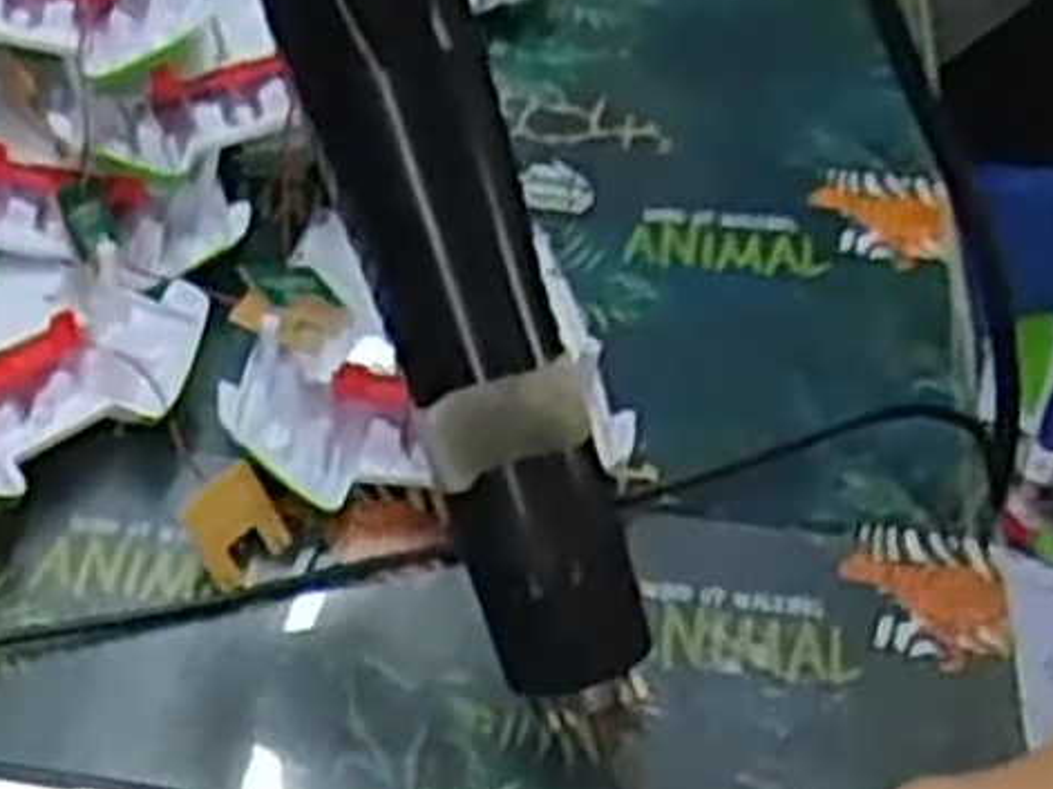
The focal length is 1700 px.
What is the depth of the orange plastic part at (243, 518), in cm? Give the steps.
Edge pixels: (202, 484), (260, 577)
True size ≈ 2.7 cm
Apparent size = √((260 − 202)² + (577 − 484)²) = 110 px
Distance = focal length × true size / apparent size = 1700 × 2.7 / 110 = 41.7 cm
